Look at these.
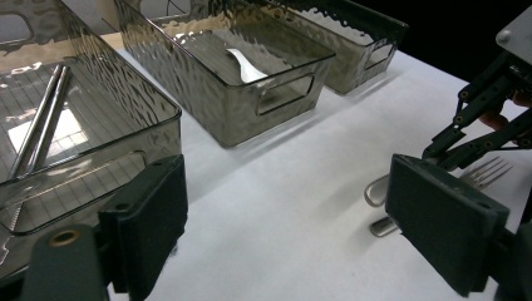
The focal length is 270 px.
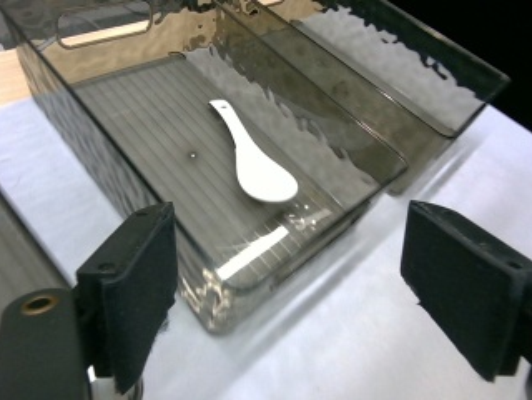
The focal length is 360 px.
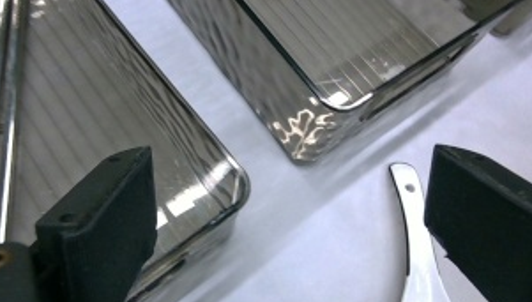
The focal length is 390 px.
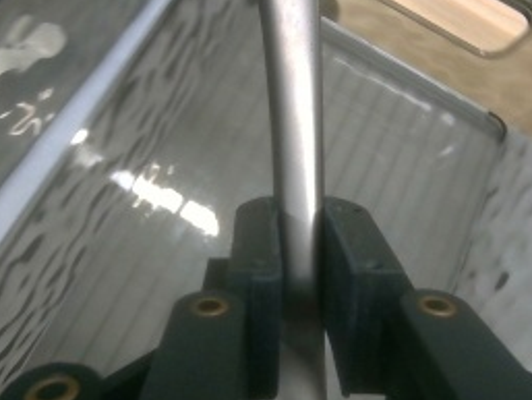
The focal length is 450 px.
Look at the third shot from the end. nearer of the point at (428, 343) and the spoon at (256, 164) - The point at (428, 343)
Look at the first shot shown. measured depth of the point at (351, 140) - 12.9in
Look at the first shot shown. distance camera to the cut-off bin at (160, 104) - 8.6in
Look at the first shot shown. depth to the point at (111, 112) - 11.5in
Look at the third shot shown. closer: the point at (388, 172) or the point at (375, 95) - The point at (375, 95)
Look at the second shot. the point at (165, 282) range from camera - 3.6in
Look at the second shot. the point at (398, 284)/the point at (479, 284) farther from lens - The point at (398, 284)
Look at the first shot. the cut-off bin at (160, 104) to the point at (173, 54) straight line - 3.4in
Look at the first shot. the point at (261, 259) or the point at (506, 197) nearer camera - The point at (261, 259)
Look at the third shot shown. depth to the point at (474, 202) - 3.2in
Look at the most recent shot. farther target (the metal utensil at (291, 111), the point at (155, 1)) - The point at (155, 1)
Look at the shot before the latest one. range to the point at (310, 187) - 9.2in
